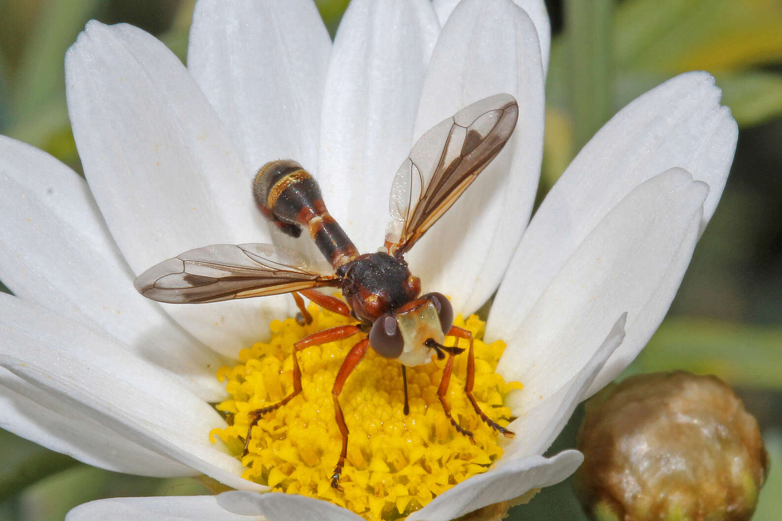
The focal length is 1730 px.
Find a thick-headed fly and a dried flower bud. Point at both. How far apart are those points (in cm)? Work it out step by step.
Thick-headed fly: at (354, 272), depth ≈ 6.9 cm
Dried flower bud: at (669, 463), depth ≈ 5.8 cm
Gap across the image ≈ 1.2 cm
Depth gap = 6.9 − 5.8 = 1.1 cm
Straight-line distance = √(gap across the image² + depth gap²) = √(1.2² + 1.1²) = 1.6 cm
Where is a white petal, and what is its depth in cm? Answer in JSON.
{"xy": [64, 374], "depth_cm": 6.0}
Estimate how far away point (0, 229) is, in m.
0.062
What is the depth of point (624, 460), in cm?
5.8
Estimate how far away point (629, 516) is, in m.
0.058
